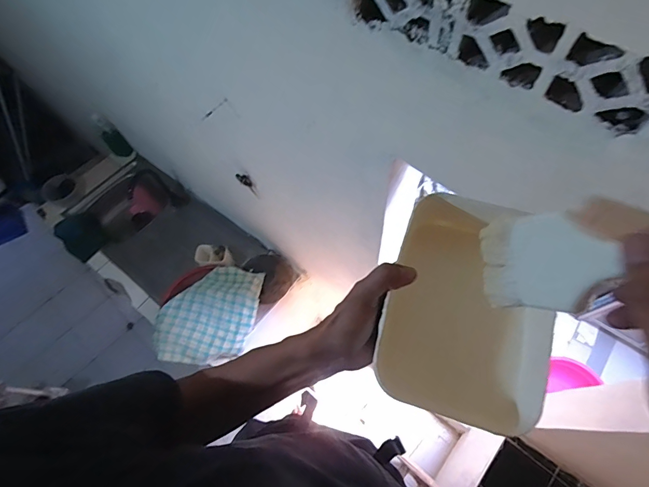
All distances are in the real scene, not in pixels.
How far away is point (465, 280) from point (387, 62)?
1066 mm

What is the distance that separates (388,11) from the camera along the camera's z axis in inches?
17.42

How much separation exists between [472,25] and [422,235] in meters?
0.227

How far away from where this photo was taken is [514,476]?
4.193ft

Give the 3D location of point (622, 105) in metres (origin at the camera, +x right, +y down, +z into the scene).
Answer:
(0.287, -0.133, 0.349)

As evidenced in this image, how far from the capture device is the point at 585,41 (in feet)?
1.092

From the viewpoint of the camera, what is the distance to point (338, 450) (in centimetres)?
39.6

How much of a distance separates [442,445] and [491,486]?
602 millimetres

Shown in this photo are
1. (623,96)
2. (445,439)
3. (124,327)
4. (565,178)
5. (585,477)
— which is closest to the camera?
(623,96)

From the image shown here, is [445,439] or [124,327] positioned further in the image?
[124,327]

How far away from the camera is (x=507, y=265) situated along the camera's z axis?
0.266 metres

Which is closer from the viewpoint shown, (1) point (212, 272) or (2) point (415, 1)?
(2) point (415, 1)

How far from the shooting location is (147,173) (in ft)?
5.399

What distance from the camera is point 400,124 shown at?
149.2cm

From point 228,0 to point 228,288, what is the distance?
1125mm

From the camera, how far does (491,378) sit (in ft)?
1.162

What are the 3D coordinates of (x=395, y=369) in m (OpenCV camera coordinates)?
(0.072, 0.128, 0.376)

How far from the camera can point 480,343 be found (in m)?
0.372

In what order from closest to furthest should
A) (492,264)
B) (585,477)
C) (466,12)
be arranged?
(492,264)
(466,12)
(585,477)

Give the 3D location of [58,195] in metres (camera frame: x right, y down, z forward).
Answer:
(-1.268, -0.225, 1.823)

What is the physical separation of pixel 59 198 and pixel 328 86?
4.563ft

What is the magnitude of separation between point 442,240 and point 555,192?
0.160m

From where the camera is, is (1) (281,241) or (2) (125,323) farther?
(2) (125,323)
